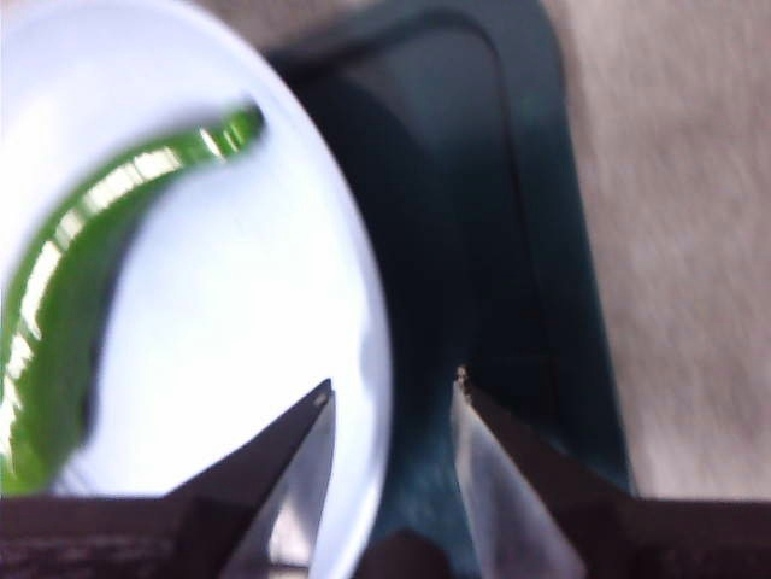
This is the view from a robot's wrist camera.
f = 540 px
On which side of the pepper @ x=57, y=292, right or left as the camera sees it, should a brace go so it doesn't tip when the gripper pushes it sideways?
left

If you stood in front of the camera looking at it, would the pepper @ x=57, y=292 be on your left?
no

